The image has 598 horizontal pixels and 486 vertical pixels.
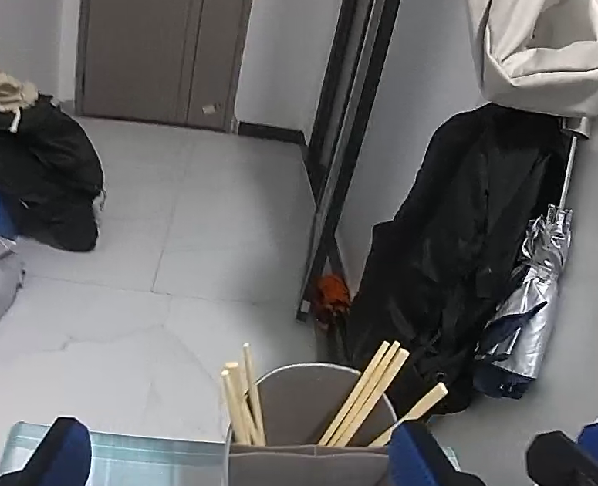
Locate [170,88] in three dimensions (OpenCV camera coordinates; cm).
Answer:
(-65.0, -82.8, 235.3)

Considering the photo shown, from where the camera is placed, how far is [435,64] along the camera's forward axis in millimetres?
924

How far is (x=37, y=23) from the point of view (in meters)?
1.738

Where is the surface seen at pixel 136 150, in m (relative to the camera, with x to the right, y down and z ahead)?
(-0.726, -0.439, 2.059)

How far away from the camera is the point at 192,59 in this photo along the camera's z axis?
228.6 cm

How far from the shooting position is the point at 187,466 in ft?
1.252

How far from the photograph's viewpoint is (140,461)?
372 millimetres

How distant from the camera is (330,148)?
6.922 ft

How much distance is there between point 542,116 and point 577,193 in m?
0.098

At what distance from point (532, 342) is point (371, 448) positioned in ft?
0.984

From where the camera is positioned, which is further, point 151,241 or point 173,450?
point 151,241

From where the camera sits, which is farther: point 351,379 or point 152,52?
point 152,52

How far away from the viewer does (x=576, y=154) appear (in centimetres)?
50.3

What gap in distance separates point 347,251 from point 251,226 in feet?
1.339

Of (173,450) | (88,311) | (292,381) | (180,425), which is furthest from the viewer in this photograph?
(88,311)

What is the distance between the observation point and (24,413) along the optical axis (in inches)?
31.63

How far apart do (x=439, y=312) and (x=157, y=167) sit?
5.375 ft

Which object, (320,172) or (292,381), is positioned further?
(320,172)

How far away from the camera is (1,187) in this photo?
104.6 cm

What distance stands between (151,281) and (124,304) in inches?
4.96

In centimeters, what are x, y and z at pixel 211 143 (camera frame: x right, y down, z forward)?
(-42.3, -50.0, 229.8)

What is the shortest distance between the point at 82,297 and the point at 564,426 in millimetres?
1116

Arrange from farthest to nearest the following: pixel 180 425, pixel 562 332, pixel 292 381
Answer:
pixel 180 425 → pixel 562 332 → pixel 292 381
